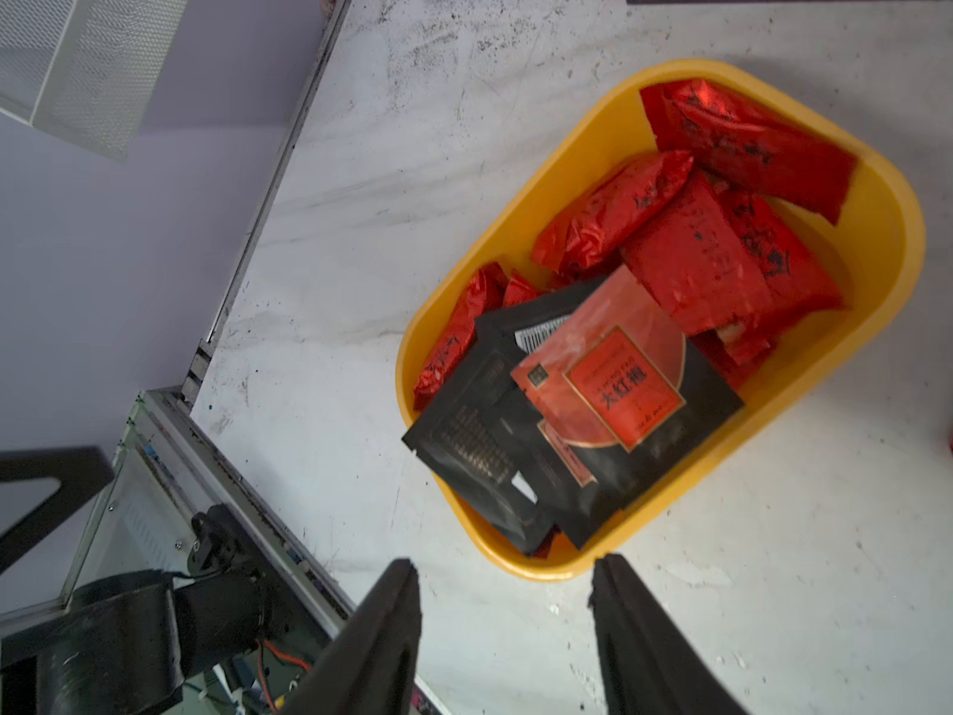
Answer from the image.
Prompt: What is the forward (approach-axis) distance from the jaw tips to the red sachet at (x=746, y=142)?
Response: Roughly 0.144 metres

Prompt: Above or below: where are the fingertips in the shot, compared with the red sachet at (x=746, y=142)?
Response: Below

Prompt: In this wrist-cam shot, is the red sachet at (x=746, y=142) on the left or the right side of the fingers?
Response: Right

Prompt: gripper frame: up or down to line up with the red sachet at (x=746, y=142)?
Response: Up

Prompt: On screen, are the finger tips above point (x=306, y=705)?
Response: Yes

